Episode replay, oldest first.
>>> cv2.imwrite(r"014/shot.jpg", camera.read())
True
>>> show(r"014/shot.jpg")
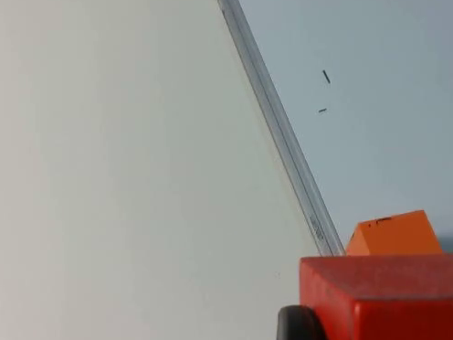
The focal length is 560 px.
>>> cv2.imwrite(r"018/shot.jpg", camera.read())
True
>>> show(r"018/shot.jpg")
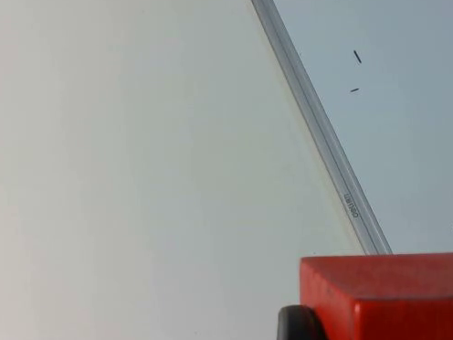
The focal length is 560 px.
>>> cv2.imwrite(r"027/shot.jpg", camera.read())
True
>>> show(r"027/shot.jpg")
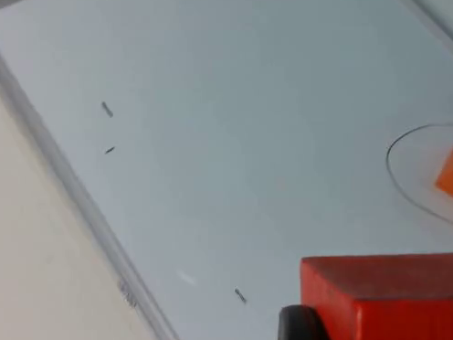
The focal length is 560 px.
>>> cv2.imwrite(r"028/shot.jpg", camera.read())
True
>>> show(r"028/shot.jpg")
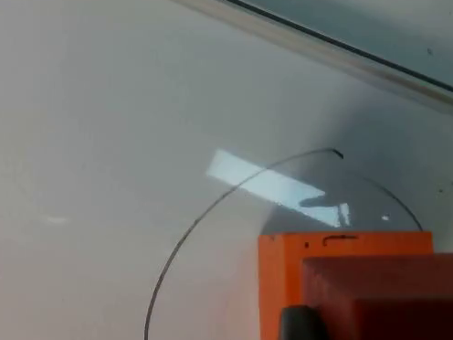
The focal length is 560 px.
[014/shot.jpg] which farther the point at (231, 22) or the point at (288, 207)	The point at (231, 22)
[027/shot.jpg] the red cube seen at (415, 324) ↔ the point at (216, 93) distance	0.41m
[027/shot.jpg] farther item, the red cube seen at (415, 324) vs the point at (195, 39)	The point at (195, 39)
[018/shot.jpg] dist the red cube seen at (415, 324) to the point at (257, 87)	0.43m
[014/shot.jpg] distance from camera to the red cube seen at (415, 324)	0.09m
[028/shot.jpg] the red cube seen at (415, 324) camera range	0.10m
